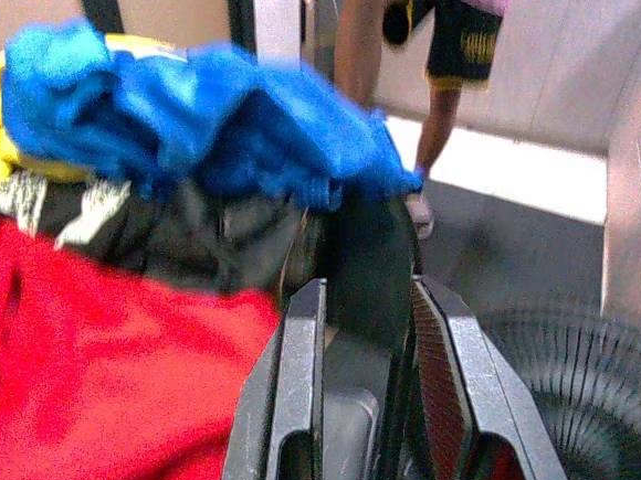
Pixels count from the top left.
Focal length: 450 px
The distance separating the surface at <303, 377> and the surface at <298, 460> is roughly 1.2 centimetres.
From the viewpoint of this photo, the surface at <469, 444> is 6.9 centimetres away.
Between the surface at <264, 208> and the surface at <303, 377>, the more distant from the lens is the surface at <264, 208>.
The surface at <124, 74> appears at a camera distance of 28.8 centimetres.
